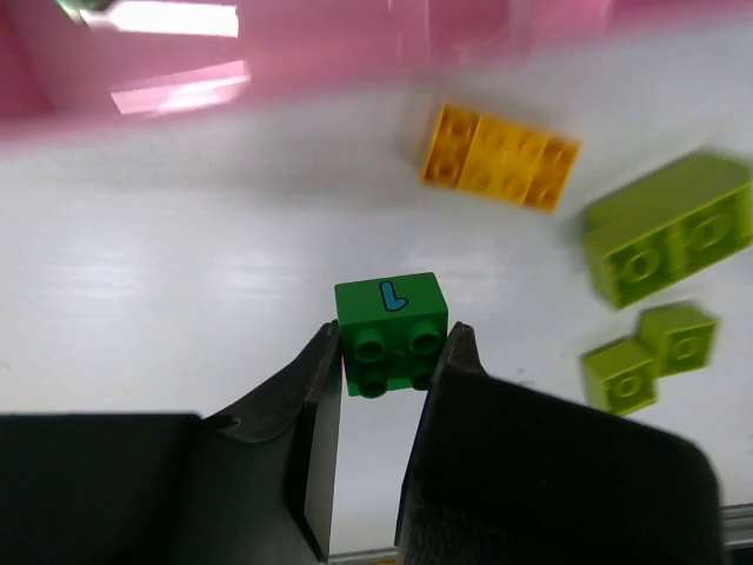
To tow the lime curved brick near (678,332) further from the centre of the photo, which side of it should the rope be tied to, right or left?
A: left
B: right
B
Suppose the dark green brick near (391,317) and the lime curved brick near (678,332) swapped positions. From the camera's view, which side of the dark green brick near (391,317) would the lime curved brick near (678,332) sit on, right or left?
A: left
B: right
A
